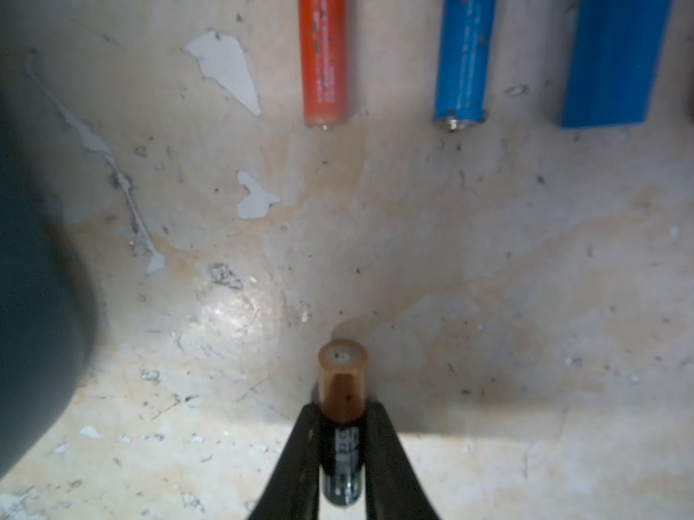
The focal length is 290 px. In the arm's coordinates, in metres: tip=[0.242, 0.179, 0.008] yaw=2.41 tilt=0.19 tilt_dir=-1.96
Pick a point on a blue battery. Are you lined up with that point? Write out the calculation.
Blue battery: pixel (462, 63)
Spot straight below the gripper: (331, 422)
Offset right in the image ≈ 0.026 m
Offset up in the image ≈ 0.094 m
Image right, in the arm's axes = (cos(yaw), sin(yaw)) = (cos(2.41), sin(2.41)) = (-0.744, 0.668)
Image up, in the arm's axes = (-sin(yaw), cos(yaw)) = (-0.668, -0.744)
Move = offset right × image right + offset up × image up = 0.026 × (-0.744, 0.668) + 0.094 × (-0.668, -0.744) = (-0.082, -0.053) m
New position = tip + move = (0.242, 0.179) + (-0.082, -0.053) = (0.160, 0.126) m
Length of the move = √((-0.082)² + (-0.053)²) = 0.098 m
Lined up (within 0.02 m)? 0.098 ≥ 0.02, so no
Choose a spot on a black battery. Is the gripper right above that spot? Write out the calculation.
Black battery: pixel (343, 392)
Spot straight below the gripper: (331, 422)
Offset right in the image ≈ 0.004 m
Offset up in the image ≈ 0.021 m
Image right, in the arm's axes = (cos(yaw), sin(yaw)) = (cos(2.41), sin(2.41)) = (-0.744, 0.668)
Image up, in the arm's axes = (-sin(yaw), cos(yaw)) = (-0.668, -0.744)
Move = offset right × image right + offset up × image up = 0.004 × (-0.744, 0.668) + 0.021 × (-0.668, -0.744) = (-0.017, -0.013) m
New position = tip + move = (0.242, 0.179) + (-0.017, -0.013) = (0.225, 0.166) m
Length of the move = √((-0.017)² + (-0.013)²) = 0.021 m
Lined up (within 0.02 m)? 0.021 ≥ 0.02, so no
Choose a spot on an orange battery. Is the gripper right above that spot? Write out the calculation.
Orange battery: pixel (324, 66)
Spot straight below the gripper: (331, 422)
Offset right in the image ≈ -0.002 m
Offset up in the image ≈ 0.094 m
Image right, in the arm's axes = (cos(yaw), sin(yaw)) = (cos(2.41), sin(2.41)) = (-0.744, 0.668)
Image up, in the arm's axes = (-sin(yaw), cos(yaw)) = (-0.668, -0.744)
Move = offset right × image right + offset up × image up = -0.002 × (-0.744, 0.668) + 0.094 × (-0.668, -0.744) = (-0.061, -0.071) m
New position = tip + move = (0.242, 0.179) + (-0.061, -0.071) = (0.181, 0.108) m
Length of the move = √((-0.061)² + (-0.071)²) = 0.094 m
Lined up (within 0.02 m)? 0.094 ≥ 0.02, so no
